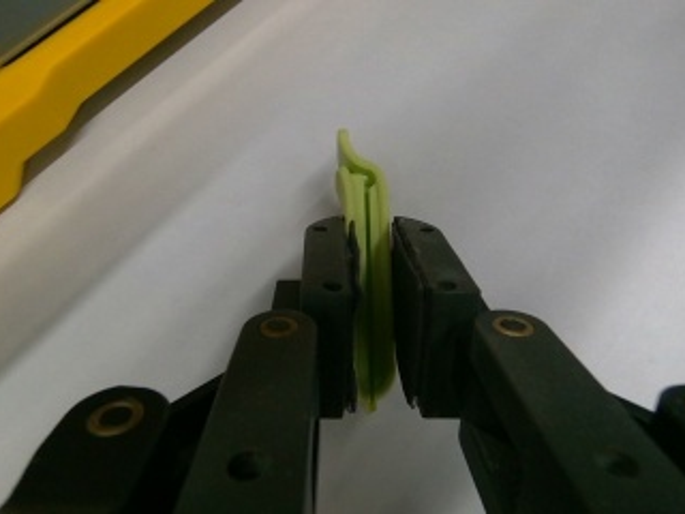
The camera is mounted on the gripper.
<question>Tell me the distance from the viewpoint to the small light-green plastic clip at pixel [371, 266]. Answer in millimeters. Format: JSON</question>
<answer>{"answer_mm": 94}</answer>
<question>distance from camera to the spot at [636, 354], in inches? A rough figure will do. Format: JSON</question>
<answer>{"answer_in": 4}</answer>
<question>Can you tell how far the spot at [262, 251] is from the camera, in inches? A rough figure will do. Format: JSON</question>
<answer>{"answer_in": 5}</answer>
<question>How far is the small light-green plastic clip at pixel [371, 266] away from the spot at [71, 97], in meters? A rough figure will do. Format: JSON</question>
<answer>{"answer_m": 0.11}</answer>
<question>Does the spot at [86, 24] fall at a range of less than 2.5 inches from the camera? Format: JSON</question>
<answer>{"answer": false}</answer>
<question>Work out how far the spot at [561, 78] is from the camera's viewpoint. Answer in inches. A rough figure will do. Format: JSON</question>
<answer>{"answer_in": 6}</answer>
